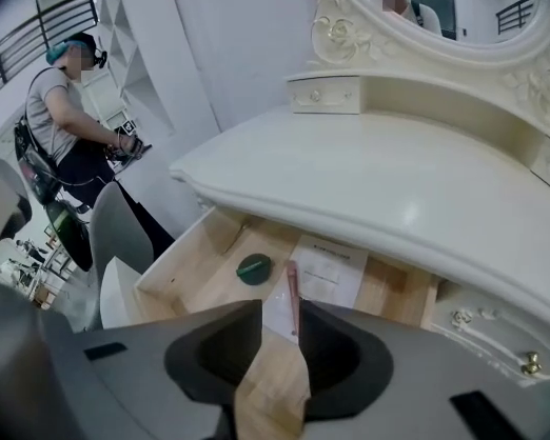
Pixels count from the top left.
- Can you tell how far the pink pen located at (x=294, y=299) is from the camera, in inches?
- 7.9 inches
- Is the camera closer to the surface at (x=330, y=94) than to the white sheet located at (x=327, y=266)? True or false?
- false
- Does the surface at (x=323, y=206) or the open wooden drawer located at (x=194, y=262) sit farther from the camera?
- the open wooden drawer located at (x=194, y=262)
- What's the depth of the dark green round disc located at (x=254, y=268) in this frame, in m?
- 0.240 metres
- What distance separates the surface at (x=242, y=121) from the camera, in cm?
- 70.8 centimetres
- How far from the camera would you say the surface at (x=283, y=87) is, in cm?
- 45.7 centimetres
